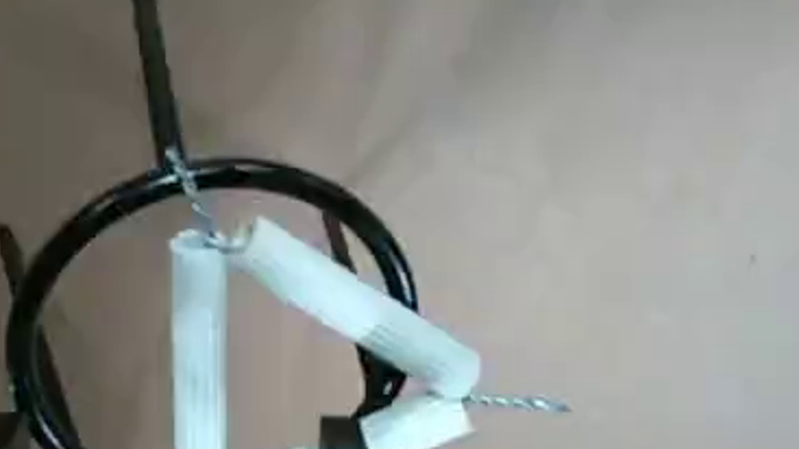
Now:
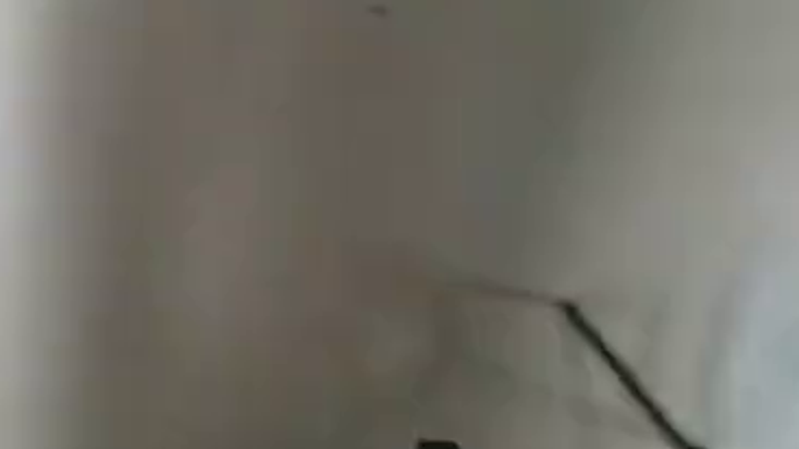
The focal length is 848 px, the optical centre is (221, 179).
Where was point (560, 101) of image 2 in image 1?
out of view
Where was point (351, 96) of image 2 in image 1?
out of view
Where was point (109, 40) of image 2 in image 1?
out of view
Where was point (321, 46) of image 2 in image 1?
out of view
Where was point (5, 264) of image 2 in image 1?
out of view
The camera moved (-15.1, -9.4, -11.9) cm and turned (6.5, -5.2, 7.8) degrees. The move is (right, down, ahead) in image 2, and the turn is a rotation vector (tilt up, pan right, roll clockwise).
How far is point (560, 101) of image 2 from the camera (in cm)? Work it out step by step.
In image 1: out of view, so can't triangulate
Depth by eye ≈ 35.2 cm
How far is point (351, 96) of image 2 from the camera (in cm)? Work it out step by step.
In image 1: out of view, so can't triangulate
Depth by eye ≈ 34.2 cm
